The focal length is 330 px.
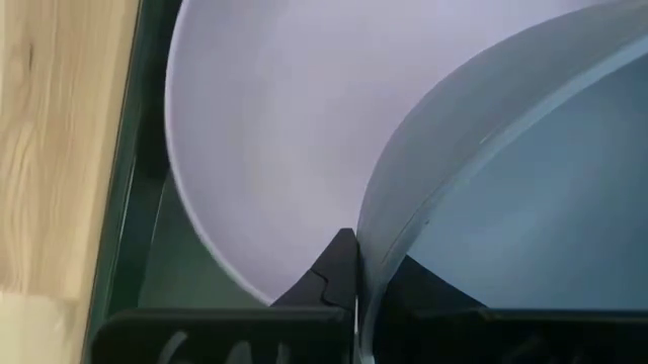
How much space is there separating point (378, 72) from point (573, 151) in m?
0.097

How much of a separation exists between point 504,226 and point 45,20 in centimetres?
21.3

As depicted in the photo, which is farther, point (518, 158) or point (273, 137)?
point (273, 137)

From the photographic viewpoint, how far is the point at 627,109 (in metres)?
0.104

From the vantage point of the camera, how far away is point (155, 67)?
0.142 metres

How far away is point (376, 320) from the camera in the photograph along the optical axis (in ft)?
0.246

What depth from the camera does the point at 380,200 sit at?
87 millimetres

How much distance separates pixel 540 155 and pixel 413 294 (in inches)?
3.25

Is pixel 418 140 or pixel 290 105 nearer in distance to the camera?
pixel 418 140

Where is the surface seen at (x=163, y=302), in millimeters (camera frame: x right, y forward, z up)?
(-103, 207, -75)

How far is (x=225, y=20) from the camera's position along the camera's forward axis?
136mm

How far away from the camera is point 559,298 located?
5.07 inches

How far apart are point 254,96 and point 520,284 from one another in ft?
0.479

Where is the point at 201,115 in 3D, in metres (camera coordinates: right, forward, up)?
(-0.056, 0.148, 0.031)

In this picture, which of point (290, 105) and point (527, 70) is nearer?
point (527, 70)

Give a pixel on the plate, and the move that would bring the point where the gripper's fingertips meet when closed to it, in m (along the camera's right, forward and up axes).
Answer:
[263,130], offset (-0.043, 0.064, 0.046)

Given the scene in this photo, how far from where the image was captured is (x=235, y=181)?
171mm

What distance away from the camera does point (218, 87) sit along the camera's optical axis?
15.0 centimetres

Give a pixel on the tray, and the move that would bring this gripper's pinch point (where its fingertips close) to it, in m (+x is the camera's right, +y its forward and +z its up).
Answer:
(142, 202), offset (-0.107, 0.063, 0.009)
